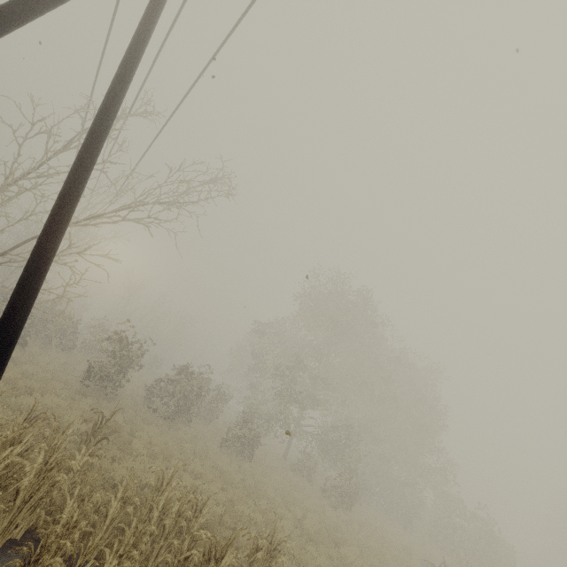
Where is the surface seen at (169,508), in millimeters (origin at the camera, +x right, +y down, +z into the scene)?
(-2573, 5095, 6406)

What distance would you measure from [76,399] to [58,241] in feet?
43.9

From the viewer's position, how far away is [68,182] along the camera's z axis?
4.03 metres

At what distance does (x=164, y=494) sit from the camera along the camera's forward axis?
686cm

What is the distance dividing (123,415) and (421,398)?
24299mm

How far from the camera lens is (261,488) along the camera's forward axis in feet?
44.7

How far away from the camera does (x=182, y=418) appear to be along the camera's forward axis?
18.4 meters

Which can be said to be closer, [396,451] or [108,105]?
[108,105]

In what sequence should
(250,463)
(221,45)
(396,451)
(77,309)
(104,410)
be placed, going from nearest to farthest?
1. (221,45)
2. (104,410)
3. (250,463)
4. (396,451)
5. (77,309)

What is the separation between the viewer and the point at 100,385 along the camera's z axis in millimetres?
15820

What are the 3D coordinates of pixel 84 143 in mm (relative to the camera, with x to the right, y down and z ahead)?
(-2927, -2066, 4172)

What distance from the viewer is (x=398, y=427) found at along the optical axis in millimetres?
27422

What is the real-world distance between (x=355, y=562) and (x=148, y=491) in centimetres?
854

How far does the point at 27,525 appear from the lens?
5535mm

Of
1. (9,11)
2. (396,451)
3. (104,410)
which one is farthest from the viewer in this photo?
(396,451)

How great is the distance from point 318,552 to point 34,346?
1949cm

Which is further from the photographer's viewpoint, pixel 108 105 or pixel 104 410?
pixel 104 410

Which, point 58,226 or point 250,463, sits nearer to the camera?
point 58,226
